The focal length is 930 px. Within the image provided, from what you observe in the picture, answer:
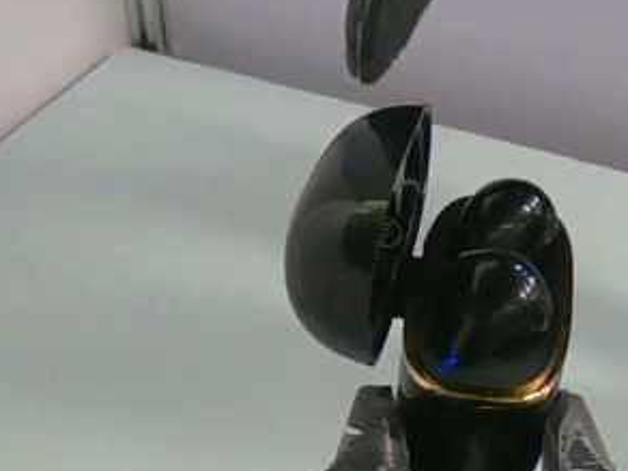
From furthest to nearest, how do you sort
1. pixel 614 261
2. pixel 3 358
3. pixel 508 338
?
pixel 614 261
pixel 3 358
pixel 508 338

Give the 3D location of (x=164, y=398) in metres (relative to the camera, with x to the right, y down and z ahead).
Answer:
(-0.090, 0.103, 0.602)

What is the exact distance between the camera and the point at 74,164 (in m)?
0.798

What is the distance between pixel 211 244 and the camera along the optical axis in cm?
71.9

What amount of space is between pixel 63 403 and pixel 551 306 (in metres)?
0.524

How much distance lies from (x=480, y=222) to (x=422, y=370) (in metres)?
0.022

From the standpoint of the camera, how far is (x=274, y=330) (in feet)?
2.125

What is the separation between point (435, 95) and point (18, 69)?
1.187ft

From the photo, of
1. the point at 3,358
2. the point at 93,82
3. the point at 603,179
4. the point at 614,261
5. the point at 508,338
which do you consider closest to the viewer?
the point at 508,338

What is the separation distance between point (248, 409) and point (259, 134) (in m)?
0.310

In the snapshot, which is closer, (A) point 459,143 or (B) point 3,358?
(B) point 3,358

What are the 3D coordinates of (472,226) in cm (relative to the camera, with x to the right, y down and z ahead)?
(2.1, -0.1, 12.4)

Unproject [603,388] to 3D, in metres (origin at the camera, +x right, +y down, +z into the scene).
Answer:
(0.195, 0.103, 0.598)

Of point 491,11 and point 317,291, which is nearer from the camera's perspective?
point 317,291

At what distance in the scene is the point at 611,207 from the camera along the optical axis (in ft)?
2.474

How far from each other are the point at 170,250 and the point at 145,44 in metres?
0.347

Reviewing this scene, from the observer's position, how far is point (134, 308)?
666 mm

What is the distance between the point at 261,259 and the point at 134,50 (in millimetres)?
332

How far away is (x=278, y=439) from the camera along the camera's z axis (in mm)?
574

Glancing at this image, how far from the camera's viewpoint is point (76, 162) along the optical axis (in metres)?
0.801

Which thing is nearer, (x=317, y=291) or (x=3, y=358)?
(x=317, y=291)

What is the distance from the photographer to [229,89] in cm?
89.2

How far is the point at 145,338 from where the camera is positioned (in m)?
0.643
